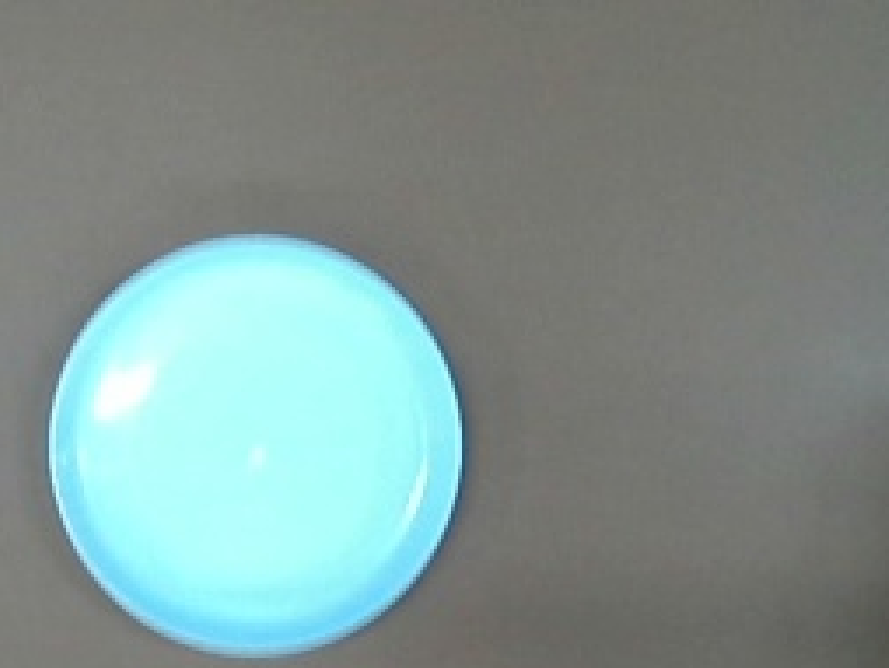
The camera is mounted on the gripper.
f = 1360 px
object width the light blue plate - 18.5 centimeters.
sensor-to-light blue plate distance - 62.3 centimeters.
